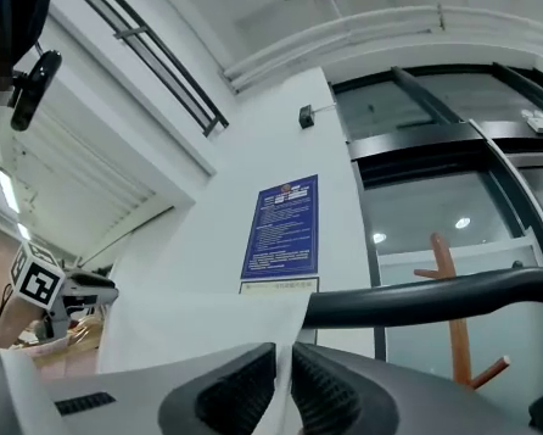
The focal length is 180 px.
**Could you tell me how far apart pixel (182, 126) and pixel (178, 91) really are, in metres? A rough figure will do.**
0.8 m

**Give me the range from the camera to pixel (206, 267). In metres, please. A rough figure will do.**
0.8 m

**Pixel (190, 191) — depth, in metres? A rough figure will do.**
1.3 m

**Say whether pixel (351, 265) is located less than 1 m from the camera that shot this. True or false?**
True

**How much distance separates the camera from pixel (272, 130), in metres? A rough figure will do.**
1.4 m

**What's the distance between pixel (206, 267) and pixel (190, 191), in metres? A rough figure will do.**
0.7 m

